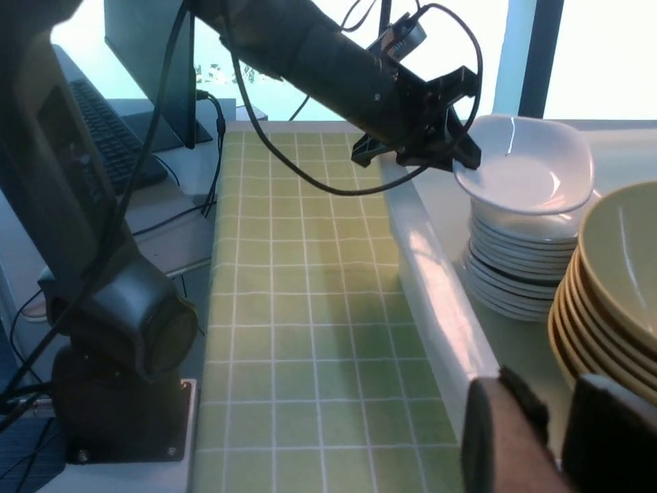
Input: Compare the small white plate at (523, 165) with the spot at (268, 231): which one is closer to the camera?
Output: The small white plate at (523, 165)
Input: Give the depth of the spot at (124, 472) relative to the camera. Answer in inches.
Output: Around 18.7 inches
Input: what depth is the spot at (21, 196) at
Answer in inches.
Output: Around 13.3 inches
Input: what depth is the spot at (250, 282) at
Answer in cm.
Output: Around 65.8 centimetres
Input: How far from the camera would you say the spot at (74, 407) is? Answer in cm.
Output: Around 45.8 centimetres
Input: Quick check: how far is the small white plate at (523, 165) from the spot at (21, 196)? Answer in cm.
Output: Around 46.5 centimetres
